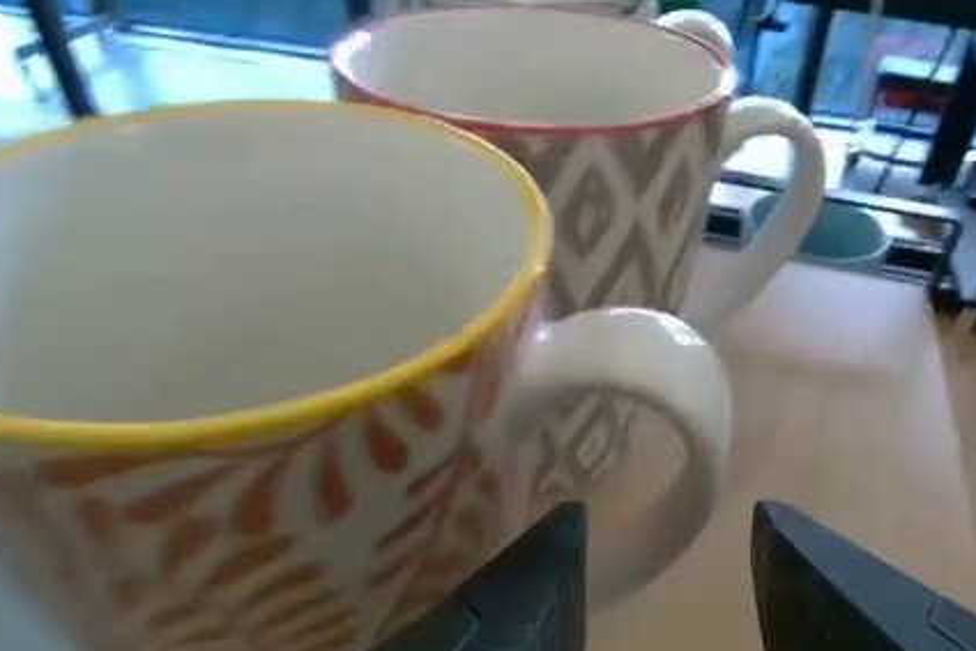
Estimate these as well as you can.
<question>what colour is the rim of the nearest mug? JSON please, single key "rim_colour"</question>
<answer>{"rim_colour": "yellow"}</answer>
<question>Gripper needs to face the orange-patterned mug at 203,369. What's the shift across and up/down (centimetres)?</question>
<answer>7.7 centimetres left and 1.7 centimetres up, roughly.</answer>
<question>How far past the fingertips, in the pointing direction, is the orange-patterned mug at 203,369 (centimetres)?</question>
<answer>Close to 2.3 centimetres.</answer>
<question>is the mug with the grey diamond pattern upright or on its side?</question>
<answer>It's standing upright.</answer>
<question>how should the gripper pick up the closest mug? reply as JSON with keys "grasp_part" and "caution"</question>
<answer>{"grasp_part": "handle", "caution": "close gently and avoid knocking the mug behind it"}</answer>
